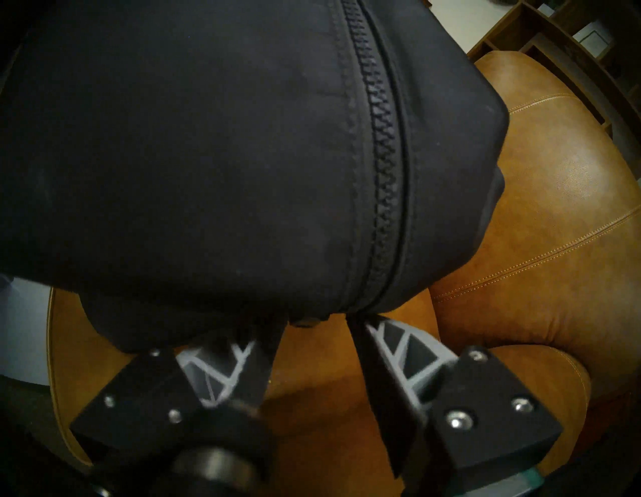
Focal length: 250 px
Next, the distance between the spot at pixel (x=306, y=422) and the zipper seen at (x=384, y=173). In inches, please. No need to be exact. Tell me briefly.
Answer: I get 10 inches.
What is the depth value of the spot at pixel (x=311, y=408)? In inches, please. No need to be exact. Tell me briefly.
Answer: 9 inches, roughly.
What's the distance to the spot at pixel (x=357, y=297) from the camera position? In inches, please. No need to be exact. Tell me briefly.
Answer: 3 inches, roughly.
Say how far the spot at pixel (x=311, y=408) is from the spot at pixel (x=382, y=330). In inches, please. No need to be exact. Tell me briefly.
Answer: Close to 8 inches.
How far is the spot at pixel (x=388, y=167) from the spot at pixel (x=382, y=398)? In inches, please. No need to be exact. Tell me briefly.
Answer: It comes to 3 inches.
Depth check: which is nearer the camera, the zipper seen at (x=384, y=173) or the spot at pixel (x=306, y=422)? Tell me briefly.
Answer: The nearer one is the zipper seen at (x=384, y=173).
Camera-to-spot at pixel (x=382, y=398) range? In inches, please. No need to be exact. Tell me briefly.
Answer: Maybe 3 inches.
